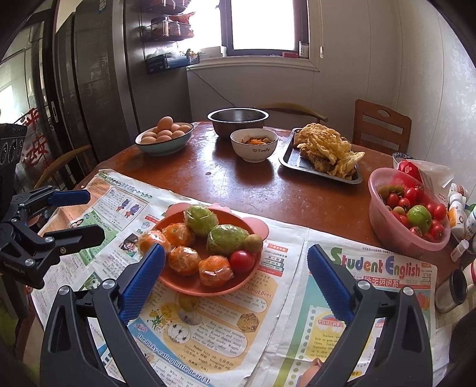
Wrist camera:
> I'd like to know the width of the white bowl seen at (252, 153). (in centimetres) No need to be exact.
10 cm
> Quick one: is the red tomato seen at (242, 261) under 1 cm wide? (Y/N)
N
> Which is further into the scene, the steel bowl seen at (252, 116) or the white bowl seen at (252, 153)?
the steel bowl
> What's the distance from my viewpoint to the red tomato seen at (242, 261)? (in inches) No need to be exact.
8 in
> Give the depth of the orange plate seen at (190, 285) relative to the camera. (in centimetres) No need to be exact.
20 cm
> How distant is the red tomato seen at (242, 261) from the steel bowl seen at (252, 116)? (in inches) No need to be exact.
21 in
